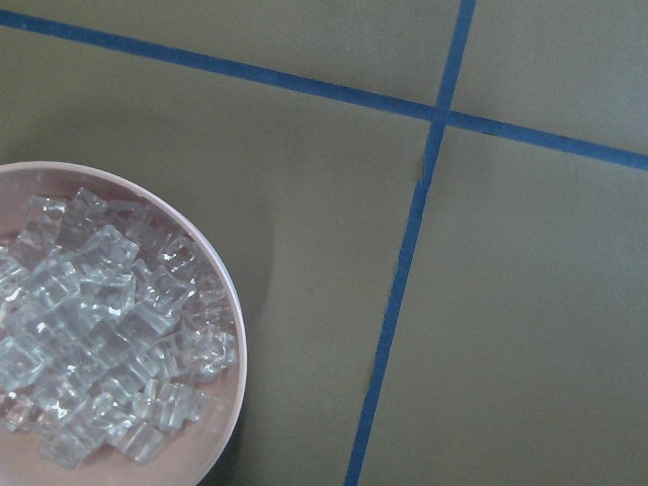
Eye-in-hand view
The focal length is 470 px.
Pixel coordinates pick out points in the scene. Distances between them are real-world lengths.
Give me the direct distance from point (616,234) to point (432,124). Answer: 15.3 centimetres
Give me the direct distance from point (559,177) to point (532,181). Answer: 1.9 centimetres
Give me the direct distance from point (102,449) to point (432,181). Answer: 27.9 centimetres
